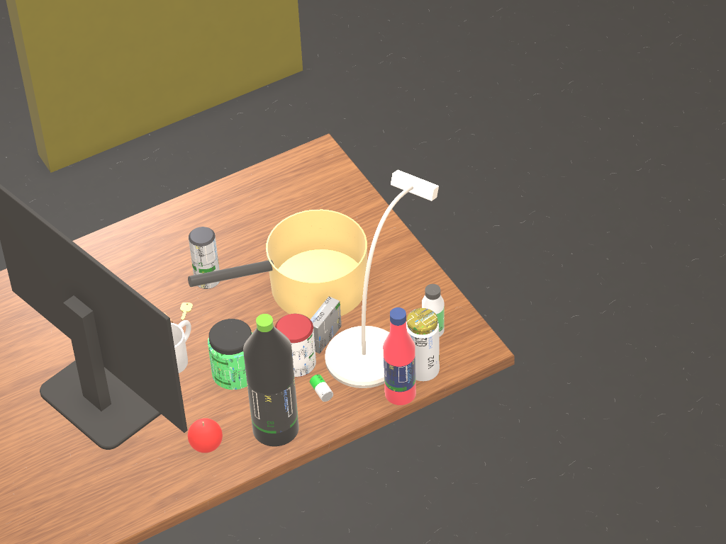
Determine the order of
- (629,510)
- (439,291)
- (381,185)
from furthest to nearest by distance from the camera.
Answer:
(381,185) → (629,510) → (439,291)

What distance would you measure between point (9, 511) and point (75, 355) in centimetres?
31.5

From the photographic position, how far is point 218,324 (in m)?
3.895

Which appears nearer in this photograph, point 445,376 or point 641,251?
point 445,376

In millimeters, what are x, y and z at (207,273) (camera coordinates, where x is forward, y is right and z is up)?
(3960, -302, -2)

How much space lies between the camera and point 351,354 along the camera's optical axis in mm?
3965

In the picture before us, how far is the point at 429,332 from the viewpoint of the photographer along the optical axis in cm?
383.3

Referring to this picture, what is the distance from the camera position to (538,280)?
5.375 meters

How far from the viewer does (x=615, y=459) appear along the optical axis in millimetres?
4971

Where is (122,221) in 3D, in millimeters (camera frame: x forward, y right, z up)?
(4256, -501, 106)

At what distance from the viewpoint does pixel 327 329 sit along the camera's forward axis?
398.0 cm

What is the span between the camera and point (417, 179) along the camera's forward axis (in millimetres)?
3872

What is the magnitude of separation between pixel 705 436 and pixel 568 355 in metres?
0.416

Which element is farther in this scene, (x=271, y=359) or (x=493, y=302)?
(x=493, y=302)

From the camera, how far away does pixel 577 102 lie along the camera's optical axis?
5.835 m

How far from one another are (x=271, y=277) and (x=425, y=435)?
1.118 m

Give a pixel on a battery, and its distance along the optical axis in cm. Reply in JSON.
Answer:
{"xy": [321, 387], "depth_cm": 390.2}

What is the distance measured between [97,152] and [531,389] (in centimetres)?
146.8
